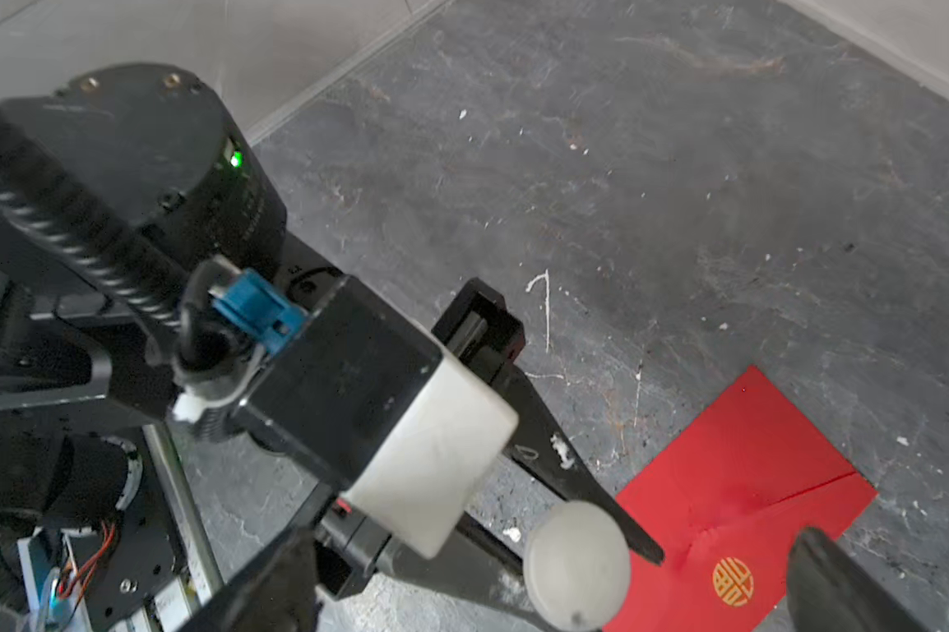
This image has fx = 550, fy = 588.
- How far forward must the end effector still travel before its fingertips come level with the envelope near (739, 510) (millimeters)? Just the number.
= 196
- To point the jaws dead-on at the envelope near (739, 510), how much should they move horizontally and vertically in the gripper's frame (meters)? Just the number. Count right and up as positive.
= [0.131, -0.243]
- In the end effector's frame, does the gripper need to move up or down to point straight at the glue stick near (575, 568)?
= down
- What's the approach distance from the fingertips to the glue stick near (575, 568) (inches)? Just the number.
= 0.8
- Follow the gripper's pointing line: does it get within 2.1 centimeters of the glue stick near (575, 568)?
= no
